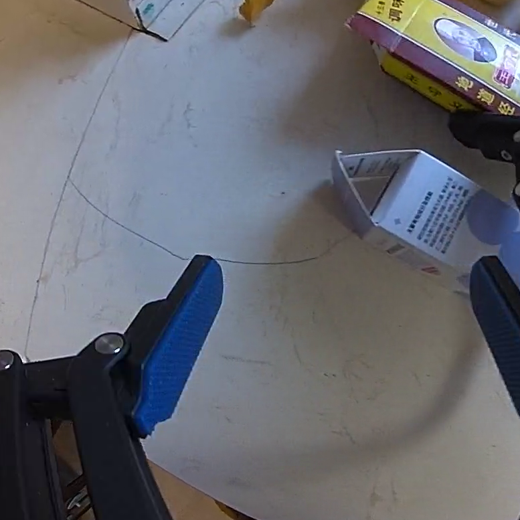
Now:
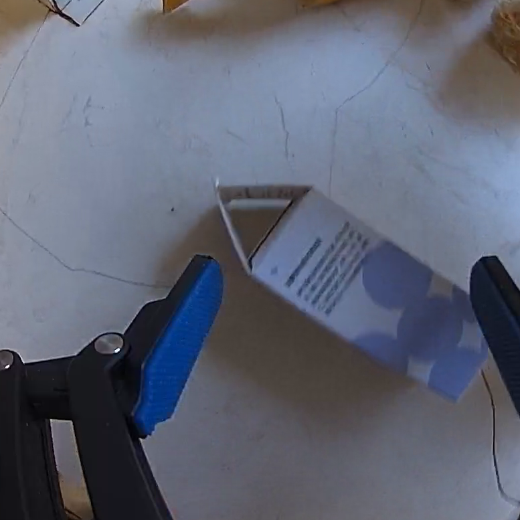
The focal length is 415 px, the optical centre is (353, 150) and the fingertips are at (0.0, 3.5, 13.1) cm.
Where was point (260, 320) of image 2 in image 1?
[374, 278]
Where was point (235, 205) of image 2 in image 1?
[353, 173]
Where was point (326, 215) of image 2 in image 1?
[433, 172]
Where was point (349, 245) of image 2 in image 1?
[454, 195]
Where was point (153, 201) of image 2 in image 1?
[262, 188]
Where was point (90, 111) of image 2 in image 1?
[191, 114]
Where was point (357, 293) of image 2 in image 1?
[464, 234]
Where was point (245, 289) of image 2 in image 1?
[359, 250]
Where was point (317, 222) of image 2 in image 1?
[427, 178]
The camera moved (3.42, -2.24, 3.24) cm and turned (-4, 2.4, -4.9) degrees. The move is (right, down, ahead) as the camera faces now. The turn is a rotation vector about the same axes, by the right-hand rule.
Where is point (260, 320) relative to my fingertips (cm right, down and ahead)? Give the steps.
Same point in image 1: (374, 278)
Lens distortion: too large to triangulate
Depth: about 16.0 cm
Right of the camera: about -3.9 cm
Down from the camera: about 7.1 cm
From the fingertips = (right, down, depth) - fingertips = (-3.9, 7.1, 16.0) - (0.0, 3.5, 13.1) = (-3.9, 3.6, 2.9) cm
Between the fingers? no
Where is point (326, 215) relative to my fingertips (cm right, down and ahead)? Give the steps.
Same point in image 1: (433, 172)
Lens distortion: small
Without the rotation = (433, 172) rotated by (4, -2.4, 4.9) degrees = (414, 149)
Parallax in x = 414 - 326 = 88 px
Pixels from centre = 414 - 353 = 61 px
Depth = (focal length * move right - pixels from centre * move ahead) / parallax = (415 * 3.42 - 61 * 3.24) / 88 = (1419.3 - 197.64) / 88 = 1221.66 / 88 = 13.9 cm
Right of the camera = (x - centre x) * depth / focal length = (326 - 353) * 13.9 / 415 = -0.9 cm
Down from the camera = (y - centre y) * depth / focal length = (215 - 150) * 13.9 / 415 = 2.2 cm
From the fingertips = (right, down, depth) - fingertips = (-0.9, 2.2, 13.9) - (0.0, 3.5, 13.1) = (-0.9, -1.3, 0.8) cm
Between the fingers? maybe
